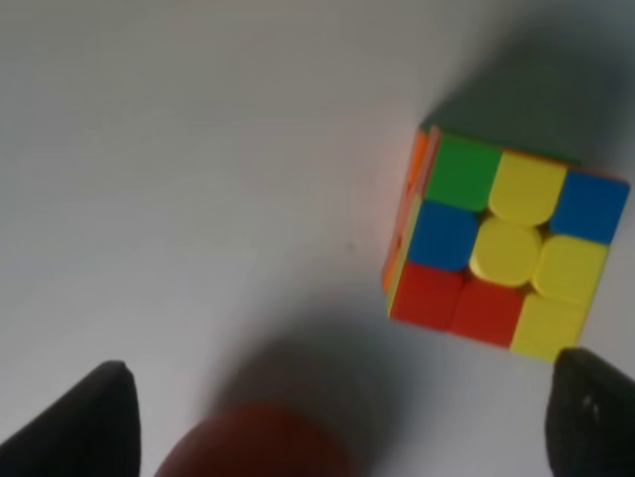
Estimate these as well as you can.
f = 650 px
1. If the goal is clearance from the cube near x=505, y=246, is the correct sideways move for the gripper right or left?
left
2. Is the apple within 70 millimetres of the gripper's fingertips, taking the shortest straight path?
Nope.
